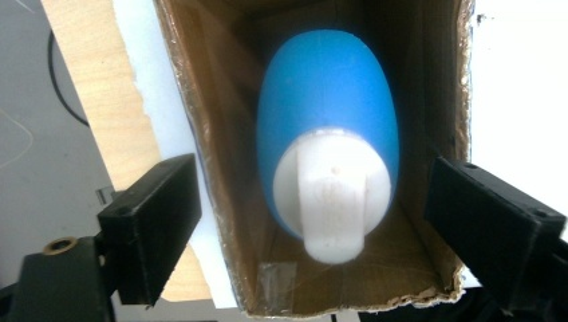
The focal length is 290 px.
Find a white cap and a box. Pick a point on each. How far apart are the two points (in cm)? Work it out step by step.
White cap: pixel (332, 177), depth ≈ 6.2 cm
Box: pixel (225, 35), depth ≈ 15.7 cm
Offset across the image ≈ 8.3 cm
Depth offset = 15.7 - 6.2 = 9.5 cm
Total distance = sqrt(offset across the image^2 + depth offset^2) = sqrt(8.3^2 + 9.5^2) = 12.6 cm
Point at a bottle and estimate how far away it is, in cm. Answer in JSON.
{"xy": [328, 130], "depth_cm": 8.0}
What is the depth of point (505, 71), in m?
0.238
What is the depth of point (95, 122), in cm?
31.7
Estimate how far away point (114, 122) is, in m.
0.313
